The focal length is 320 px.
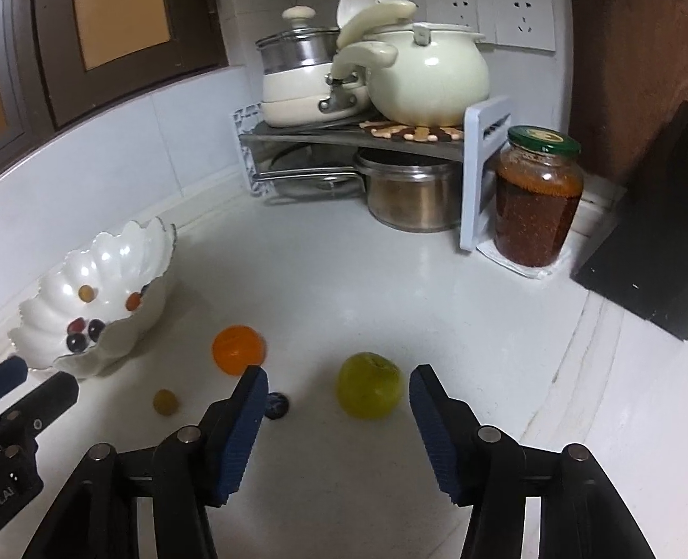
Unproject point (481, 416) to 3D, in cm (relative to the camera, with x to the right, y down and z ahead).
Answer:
(10.2, 10.0, 20.7)

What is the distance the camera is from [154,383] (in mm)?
262

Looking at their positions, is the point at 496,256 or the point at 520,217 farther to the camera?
the point at 496,256

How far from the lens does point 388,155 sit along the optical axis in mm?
364

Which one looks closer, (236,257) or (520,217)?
(520,217)

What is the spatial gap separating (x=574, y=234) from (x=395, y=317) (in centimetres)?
30.1

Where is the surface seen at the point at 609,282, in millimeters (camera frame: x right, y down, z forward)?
(281, 2, 257)

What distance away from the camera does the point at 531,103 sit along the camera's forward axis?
0.34m

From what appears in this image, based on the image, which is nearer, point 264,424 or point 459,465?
point 459,465

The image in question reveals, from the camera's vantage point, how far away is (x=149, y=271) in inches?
15.35

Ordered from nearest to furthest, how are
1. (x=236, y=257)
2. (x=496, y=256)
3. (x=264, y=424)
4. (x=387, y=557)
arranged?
1. (x=387, y=557)
2. (x=264, y=424)
3. (x=496, y=256)
4. (x=236, y=257)

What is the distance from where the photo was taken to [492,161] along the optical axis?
300mm

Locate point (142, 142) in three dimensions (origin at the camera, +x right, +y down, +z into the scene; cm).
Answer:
(-32.8, -22.6, 41.8)

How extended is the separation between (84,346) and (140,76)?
1.512ft

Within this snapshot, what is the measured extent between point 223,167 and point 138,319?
37.7cm

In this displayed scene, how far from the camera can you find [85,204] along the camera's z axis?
38.6 cm

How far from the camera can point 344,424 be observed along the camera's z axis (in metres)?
0.22

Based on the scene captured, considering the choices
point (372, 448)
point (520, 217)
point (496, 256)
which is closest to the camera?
point (372, 448)

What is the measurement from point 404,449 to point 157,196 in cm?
52.9

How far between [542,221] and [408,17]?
254 mm

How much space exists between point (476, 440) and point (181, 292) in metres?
0.38

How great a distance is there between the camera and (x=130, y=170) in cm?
42.4

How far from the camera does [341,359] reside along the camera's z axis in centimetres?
26.7
